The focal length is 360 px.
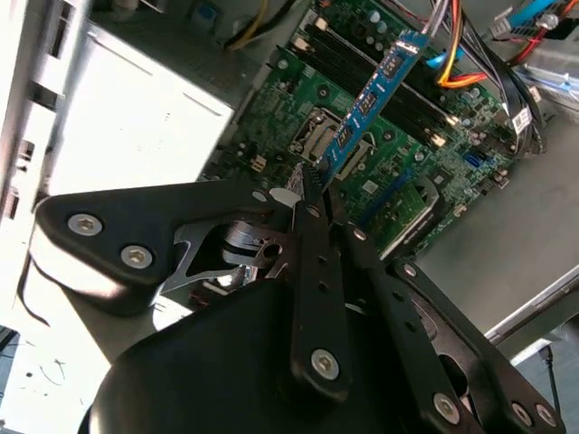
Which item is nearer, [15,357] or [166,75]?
[166,75]

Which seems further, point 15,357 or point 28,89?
point 15,357

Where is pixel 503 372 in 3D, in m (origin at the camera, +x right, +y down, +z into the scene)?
(0.055, 0.041, 0.091)

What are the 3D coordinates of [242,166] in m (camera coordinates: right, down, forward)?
(-0.047, -0.048, 0.365)

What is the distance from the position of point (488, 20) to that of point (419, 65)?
0.062m

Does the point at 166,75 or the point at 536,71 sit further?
the point at 536,71

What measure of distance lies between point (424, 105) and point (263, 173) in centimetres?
16.5

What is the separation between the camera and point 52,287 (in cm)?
7.3

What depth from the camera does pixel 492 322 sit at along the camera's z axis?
0.290 metres

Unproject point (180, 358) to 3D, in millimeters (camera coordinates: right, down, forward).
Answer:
(-19, 25, 62)

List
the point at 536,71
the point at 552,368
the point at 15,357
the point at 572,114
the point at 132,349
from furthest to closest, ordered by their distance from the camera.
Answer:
the point at 15,357, the point at 552,368, the point at 572,114, the point at 536,71, the point at 132,349

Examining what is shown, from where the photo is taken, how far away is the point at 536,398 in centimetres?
8.8

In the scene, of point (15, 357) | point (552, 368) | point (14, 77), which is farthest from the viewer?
point (15, 357)

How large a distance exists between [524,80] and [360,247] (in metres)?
0.246

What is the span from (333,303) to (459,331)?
0.142ft

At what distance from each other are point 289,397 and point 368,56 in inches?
11.54

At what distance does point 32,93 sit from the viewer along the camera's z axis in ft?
0.602

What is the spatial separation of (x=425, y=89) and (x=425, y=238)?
6.43 inches

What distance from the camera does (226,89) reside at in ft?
0.695

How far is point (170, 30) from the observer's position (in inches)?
9.79

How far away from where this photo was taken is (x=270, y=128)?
0.344 metres

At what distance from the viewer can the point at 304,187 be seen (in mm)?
144

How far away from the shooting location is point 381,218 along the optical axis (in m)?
0.354
